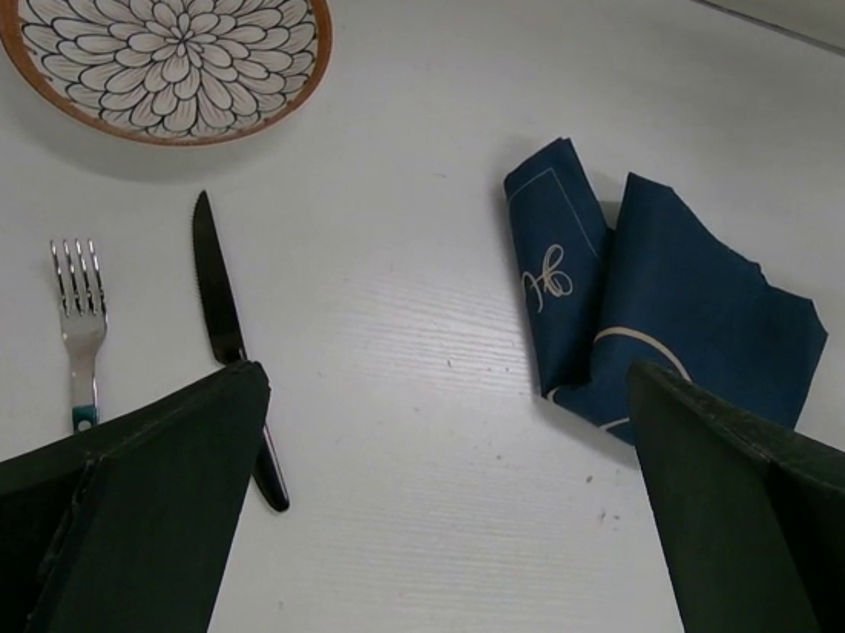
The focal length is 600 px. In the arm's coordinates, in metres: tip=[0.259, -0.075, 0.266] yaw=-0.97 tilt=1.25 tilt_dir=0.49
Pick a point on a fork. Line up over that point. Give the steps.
Fork: pixel (77, 268)
Going straight down, the gripper lands at: (339, 463)
Gap right in the picture ≈ -0.167 m
Gap up in the picture ≈ 0.112 m
Picture right, in the arm's axes = (cos(yaw), sin(yaw)) = (cos(-0.97), sin(-0.97)) = (0.565, -0.825)
Picture up, in the arm's axes = (-sin(yaw), cos(yaw)) = (0.825, 0.565)
Move = gap right * picture right + gap up * picture up = -0.167 * (0.565, -0.825) + 0.112 * (0.825, 0.565) = (-0.002, 0.201) m
Target = tip + move = (0.259, -0.075) + (-0.002, 0.201) = (0.257, 0.126) m
Distance to move = sqrt((-0.002)^2 + 0.201^2) = 0.201 m
Already lined up (within 0.02 m)? 0.201 >= 0.02, so no
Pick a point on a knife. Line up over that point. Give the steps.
Knife: pixel (210, 268)
Going straight down, the gripper lands at: (339, 463)
Gap right in the picture ≈ -0.091 m
Gap up in the picture ≈ 0.119 m
Picture right, in the arm's axes = (cos(yaw), sin(yaw)) = (cos(-0.97), sin(-0.97)) = (0.565, -0.825)
Picture up, in the arm's axes = (-sin(yaw), cos(yaw)) = (0.825, 0.565)
Move = gap right * picture right + gap up * picture up = -0.091 * (0.565, -0.825) + 0.119 * (0.825, 0.565) = (0.047, 0.142) m
Target = tip + move = (0.259, -0.075) + (0.047, 0.142) = (0.306, 0.067) m
Distance to move = sqrt(0.047^2 + 0.142^2) = 0.150 m
Already lined up (within 0.02 m)? 0.150 >= 0.02, so no
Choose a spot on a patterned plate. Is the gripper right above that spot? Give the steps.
Patterned plate: pixel (163, 37)
Going straight down, the gripper lands at: (339, 463)
Gap right in the picture ≈ -0.143 m
Gap up in the picture ≈ 0.286 m
Picture right, in the arm's axes = (cos(yaw), sin(yaw)) = (cos(-0.97), sin(-0.97)) = (0.565, -0.825)
Picture up, in the arm's axes = (-sin(yaw), cos(yaw)) = (0.825, 0.565)
Move = gap right * picture right + gap up * picture up = -0.143 * (0.565, -0.825) + 0.286 * (0.825, 0.565) = (0.155, 0.280) m
Target = tip + move = (0.259, -0.075) + (0.155, 0.280) = (0.414, 0.205) m
Distance to move = sqrt(0.155^2 + 0.280^2) = 0.320 m
Lined up (within 0.02 m)? 0.320 >= 0.02, so no
